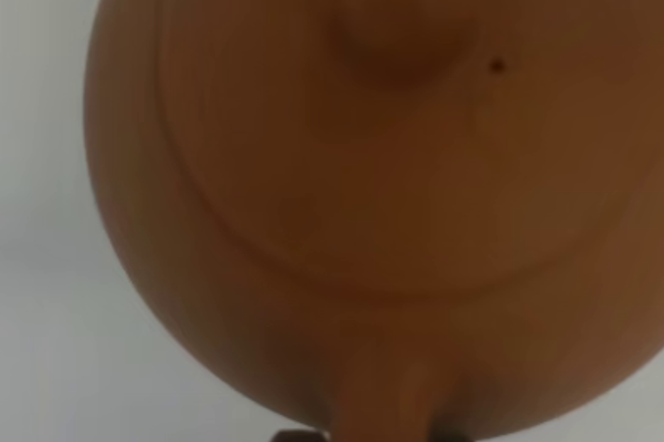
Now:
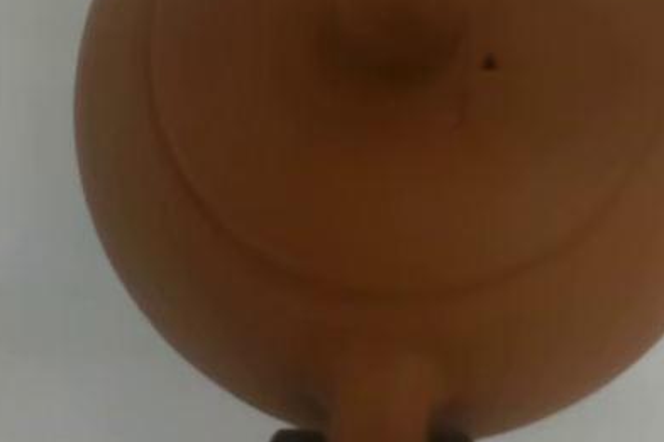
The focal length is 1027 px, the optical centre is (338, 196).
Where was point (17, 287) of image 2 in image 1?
[38, 312]
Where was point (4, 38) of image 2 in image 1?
[38, 92]
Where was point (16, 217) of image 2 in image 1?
[40, 251]
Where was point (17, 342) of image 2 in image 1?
[36, 361]
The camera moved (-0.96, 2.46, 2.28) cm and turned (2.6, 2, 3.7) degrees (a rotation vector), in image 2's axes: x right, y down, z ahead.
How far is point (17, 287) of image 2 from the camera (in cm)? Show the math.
Same point in image 1: (38, 312)
Lens distortion: small
With the camera's turn undone = (38, 312) rotated by (-2.6, -2, -3.7) degrees = (6, 382)
Parallax in y = 382 - 287 = 95 px
Pixels from centre = 382 - 196 = 186 px
Depth = (focal length × move down - pixels from centre × move ahead) / parallax = (1027 × 2.46 - 186 × 2.28) / 95 = (2526.42 - 424.08) / 95 = 2102.34 / 95 = 22.1 cm
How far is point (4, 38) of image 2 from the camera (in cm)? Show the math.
Same point in image 1: (38, 92)
Lens distortion: small
With the camera's turn undone = (38, 92) rotated by (-2.6, -2, -3.7) degrees = (-5, 159)
Parallax in y = 159 - 38 = 121 px
Pixels from centre = 159 - 196 = -37 px
Depth = (focal length × move down - pixels from centre × move ahead) / parallax = (1027 × 2.46 - (-37) × 2.28) / 121 = (2526.42 - (-84.36)) / 121 = 2610.78 / 121 = 21.6 cm
